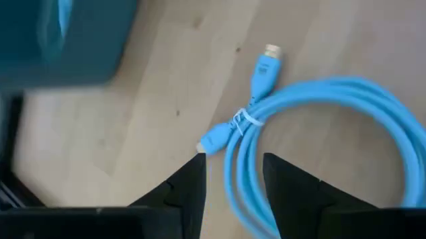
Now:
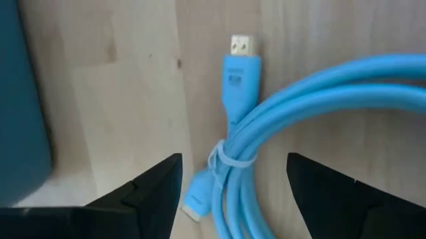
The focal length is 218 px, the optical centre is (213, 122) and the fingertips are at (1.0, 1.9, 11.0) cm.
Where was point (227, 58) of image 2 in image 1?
[262, 56]
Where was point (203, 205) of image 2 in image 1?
[216, 146]
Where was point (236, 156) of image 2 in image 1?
[256, 117]
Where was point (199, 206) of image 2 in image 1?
[211, 146]
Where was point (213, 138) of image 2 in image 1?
[237, 104]
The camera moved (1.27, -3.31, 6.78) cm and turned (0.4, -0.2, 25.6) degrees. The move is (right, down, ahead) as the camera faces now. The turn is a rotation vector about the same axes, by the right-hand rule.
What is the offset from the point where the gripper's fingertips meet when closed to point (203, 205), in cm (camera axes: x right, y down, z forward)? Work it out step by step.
Match in image 1: (216, 146)
Lens distortion: small
With the camera's turn undone = (216, 146) rotated by (-0.4, 0.2, -25.6) degrees = (227, 144)
Parallax in y = 144 - 205 = -61 px
Pixels from centre = 144 - 122 = 22 px
Depth = (focal length * move down - pixels from centre * move ahead) / parallax = (218 * (-3.31) - 22 * 6.78) / (-61) = (-721.58 - 149.16) / (-61) = -870.74 / (-61) = 14.3 cm
Right of the camera = (x - centre x) * depth / focal length = (203 - 213) * 14.3 / 218 = -0.7 cm
Down from the camera = (y - centre y) * depth / focal length = (205 - 122) * 14.3 / 218 = 5.4 cm
Offset = (right, down, depth) - fingertips = (-0.7, 5.4, 14.3) - (1.0, 1.9, 11.0) = (-1.7, 3.5, 3.3) cm
If I closed now, would that point be between the fingertips? no
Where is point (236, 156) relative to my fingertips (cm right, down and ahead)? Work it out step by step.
Match in image 1: (256, 117)
Lens distortion: small
With the camera's turn undone = (256, 117) rotated by (-0.4, 0.2, -25.6) degrees = (251, 100)
Parallax in y = 100 - 156 = -56 px
Pixels from centre = 100 - 122 = -22 px
Depth = (focal length * move down - pixels from centre * move ahead) / parallax = (218 * (-3.31) - (-22) * 6.78) / (-56) = (-721.58 - (-149.16)) / (-56) = -572.42 / (-56) = 10.2 cm
Right of the camera = (x - centre x) * depth / focal length = (236 - 213) * 10.2 / 218 = 1.1 cm
Down from the camera = (y - centre y) * depth / focal length = (156 - 122) * 10.2 / 218 = 1.6 cm
Offset = (right, down, depth) - fingertips = (1.1, 1.6, 10.2) - (1.0, 1.9, 11.0) = (0.1, -0.3, -0.8) cm
If I closed now, would that point be between the fingertips? yes
